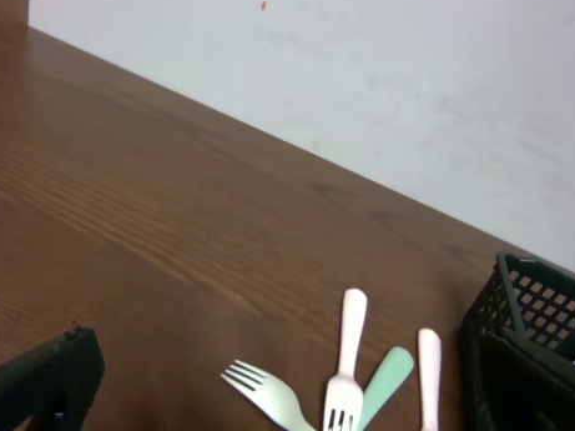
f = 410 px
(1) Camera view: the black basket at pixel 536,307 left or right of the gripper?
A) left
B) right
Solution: B
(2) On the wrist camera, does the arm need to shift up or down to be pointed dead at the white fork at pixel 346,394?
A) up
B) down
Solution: B
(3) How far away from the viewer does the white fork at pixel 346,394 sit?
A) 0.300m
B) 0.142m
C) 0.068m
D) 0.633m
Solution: A
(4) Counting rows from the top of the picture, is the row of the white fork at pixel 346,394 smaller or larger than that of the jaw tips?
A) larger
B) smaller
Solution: A
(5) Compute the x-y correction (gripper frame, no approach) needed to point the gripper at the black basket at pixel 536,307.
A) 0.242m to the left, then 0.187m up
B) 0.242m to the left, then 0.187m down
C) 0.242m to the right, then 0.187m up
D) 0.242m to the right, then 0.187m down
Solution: D
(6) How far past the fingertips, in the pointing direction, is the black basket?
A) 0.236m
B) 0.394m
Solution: A
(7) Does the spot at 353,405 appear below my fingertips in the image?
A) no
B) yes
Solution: B
